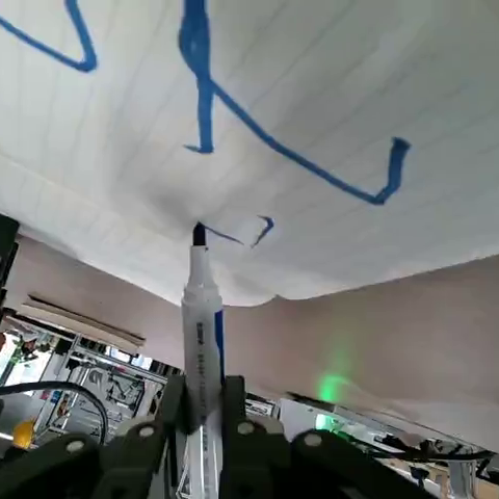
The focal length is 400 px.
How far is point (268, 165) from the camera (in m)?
0.102
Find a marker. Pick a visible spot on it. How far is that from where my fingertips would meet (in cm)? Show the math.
Where the fingertips would meet: pixel (209, 392), depth ~ 15.6 cm
Marker: pixel (203, 301), depth ~ 13.2 cm
Ahead = object depth - fingertip depth = 13.2 - 15.6 = -2.4 cm
Right of the fingertips ~ -0.1 cm
Down from the fingertips ~ -3.8 cm
Total distance = sqrt(ahead**2 + right**2 + down**2) = sqrt((-2.4)**2 + (-0.1)**2 + (-3.8)**2) = 4.5 cm
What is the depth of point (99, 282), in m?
0.365
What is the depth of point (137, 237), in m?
0.186
